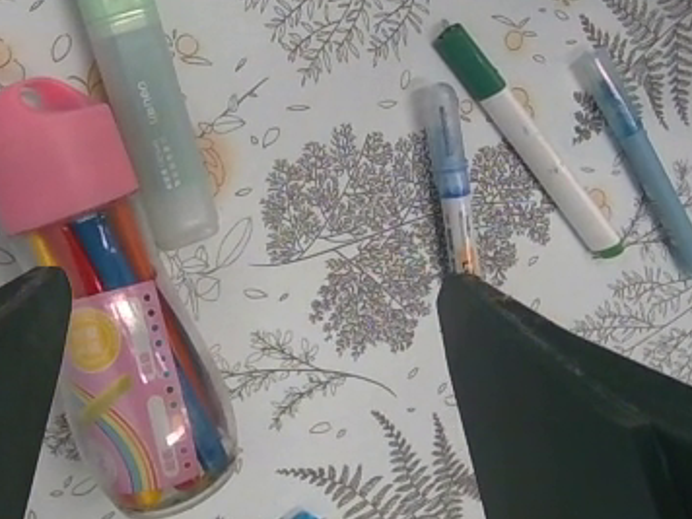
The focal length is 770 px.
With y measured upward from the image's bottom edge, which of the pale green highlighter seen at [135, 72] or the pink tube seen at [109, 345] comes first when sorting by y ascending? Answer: the pink tube
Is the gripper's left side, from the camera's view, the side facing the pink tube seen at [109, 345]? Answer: yes
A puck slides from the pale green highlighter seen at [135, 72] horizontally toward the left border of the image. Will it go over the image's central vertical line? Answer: no
